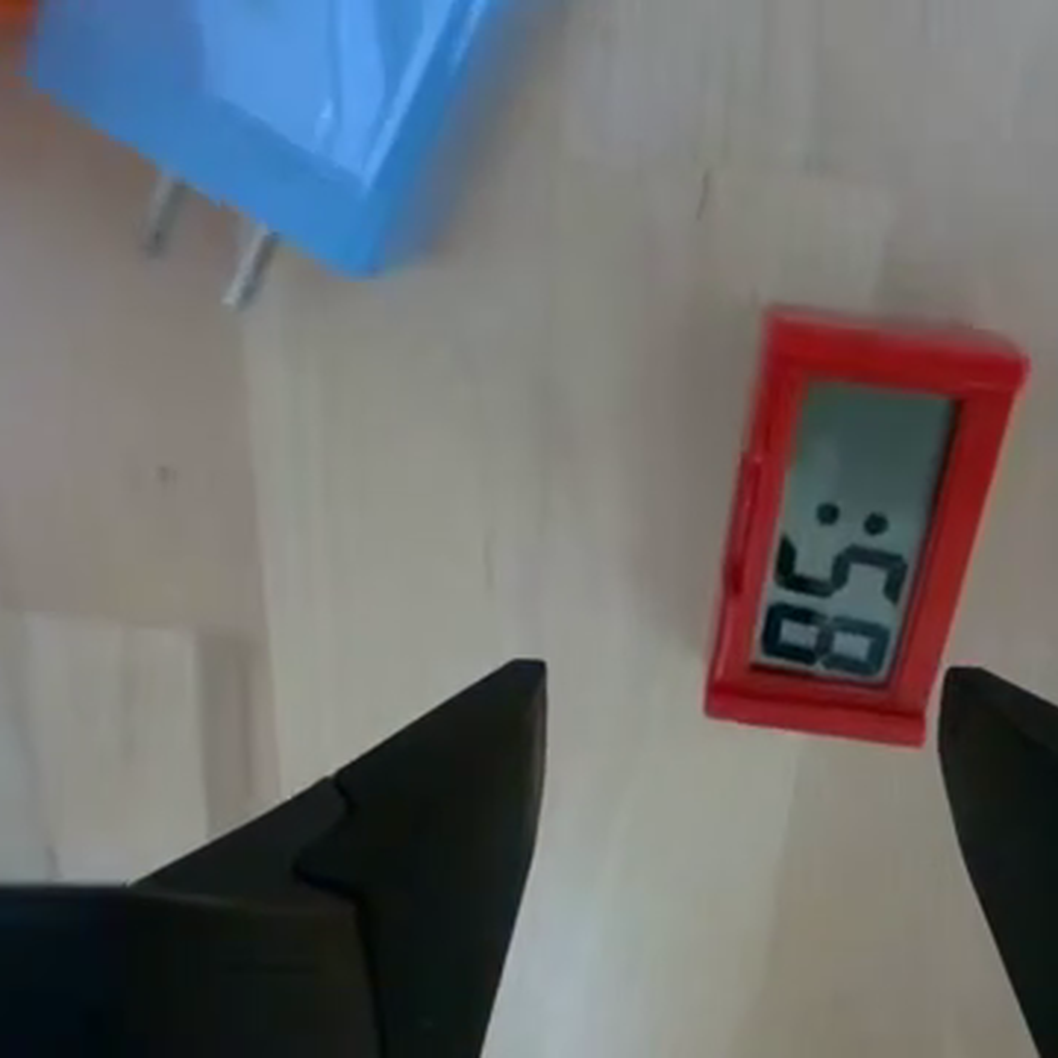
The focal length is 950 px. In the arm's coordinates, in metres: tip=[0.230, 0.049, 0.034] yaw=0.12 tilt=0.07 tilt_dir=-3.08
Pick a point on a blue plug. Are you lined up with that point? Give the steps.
Blue plug: at (277, 119)
Where the gripper would land: (736, 587)
Error right in the image ~ -0.054 m
Error up in the image ~ 0.064 m
Image right, in the arm's axes = (cos(yaw), sin(yaw)) = (cos(0.12), sin(0.12)) = (0.993, 0.120)
Image up, in the arm's axes = (-sin(yaw), cos(yaw)) = (-0.120, 0.993)
Move = error right * image right + error up * image up = -0.054 * (0.993, 0.120) + 0.064 * (-0.120, 0.993) = (-0.061, 0.057) m
New position = tip + move = (0.230, 0.049) + (-0.061, 0.057) = (0.169, 0.106) m
Distance to move = sqrt((-0.061)**2 + 0.057**2) = 0.083 m
Lined up (within 0.02 m)? 0.083 >= 0.02, so no
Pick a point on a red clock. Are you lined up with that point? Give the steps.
Red clock: at (859, 527)
Where the gripper would land: (736, 587)
Error right in the image ~ 0.017 m
Error up in the image ~ 0.010 m
Image right, in the arm's axes = (cos(yaw), sin(yaw)) = (cos(0.12), sin(0.12)) = (0.993, 0.120)
Image up, in the arm's axes = (-sin(yaw), cos(yaw)) = (-0.120, 0.993)
Move = error right * image right + error up * image up = 0.017 * (0.993, 0.120) + 0.010 * (-0.120, 0.993) = (0.016, 0.012) m
New position = tip + move = (0.230, 0.049) + (0.016, 0.012) = (0.246, 0.061) m
Distance to move = sqrt(0.016**2 + 0.012**2) = 0.02000 m
Lined up (within 0.02 m)? 0.02000 >= 0.02, so no
